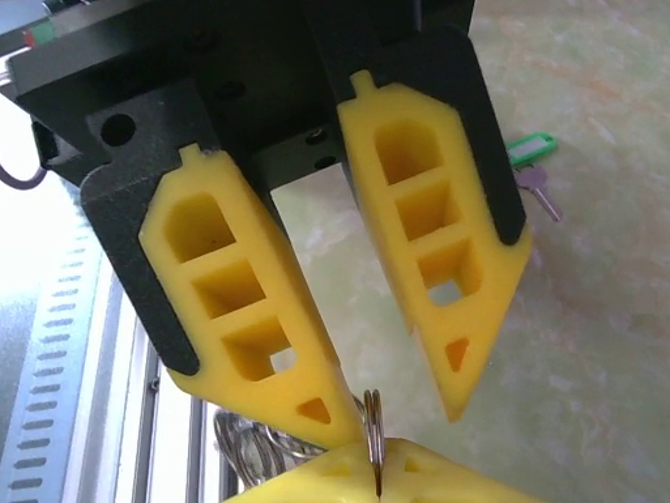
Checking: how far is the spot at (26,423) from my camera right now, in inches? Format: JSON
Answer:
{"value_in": 12.1}
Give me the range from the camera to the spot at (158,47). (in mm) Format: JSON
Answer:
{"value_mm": 92}
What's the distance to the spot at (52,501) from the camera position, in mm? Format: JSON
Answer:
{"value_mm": 282}
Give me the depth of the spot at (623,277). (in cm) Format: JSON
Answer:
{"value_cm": 30.4}
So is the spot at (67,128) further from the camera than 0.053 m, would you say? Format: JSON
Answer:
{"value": true}
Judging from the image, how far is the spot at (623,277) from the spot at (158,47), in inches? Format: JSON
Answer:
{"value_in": 11.9}
